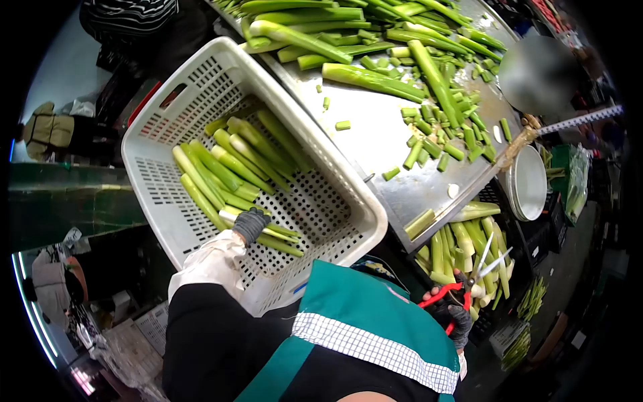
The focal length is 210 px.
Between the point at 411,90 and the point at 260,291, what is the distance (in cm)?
67.4

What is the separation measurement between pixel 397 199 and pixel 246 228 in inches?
14.95

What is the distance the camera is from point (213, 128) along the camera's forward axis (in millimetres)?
621

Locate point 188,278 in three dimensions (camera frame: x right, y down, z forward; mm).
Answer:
(-211, 121, 261)

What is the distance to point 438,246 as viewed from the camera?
1.945ft

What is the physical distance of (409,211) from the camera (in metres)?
0.427

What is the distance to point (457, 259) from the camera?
525mm

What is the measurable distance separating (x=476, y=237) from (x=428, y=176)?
0.355m

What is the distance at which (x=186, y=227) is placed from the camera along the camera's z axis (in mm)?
460

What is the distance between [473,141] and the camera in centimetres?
39.6

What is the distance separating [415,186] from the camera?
42.5cm

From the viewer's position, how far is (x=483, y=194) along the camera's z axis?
0.555 meters

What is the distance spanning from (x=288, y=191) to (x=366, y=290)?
0.465m

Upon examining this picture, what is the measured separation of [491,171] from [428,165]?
0.197 m

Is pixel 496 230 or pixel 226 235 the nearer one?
pixel 226 235

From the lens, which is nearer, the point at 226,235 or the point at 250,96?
the point at 226,235

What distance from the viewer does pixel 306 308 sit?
0.208 metres

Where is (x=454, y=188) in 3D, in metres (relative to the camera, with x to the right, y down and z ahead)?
(0.317, -0.032, 0.415)

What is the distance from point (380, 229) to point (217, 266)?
0.311 meters

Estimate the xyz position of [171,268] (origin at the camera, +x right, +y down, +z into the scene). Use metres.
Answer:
(-0.330, 0.145, 0.348)
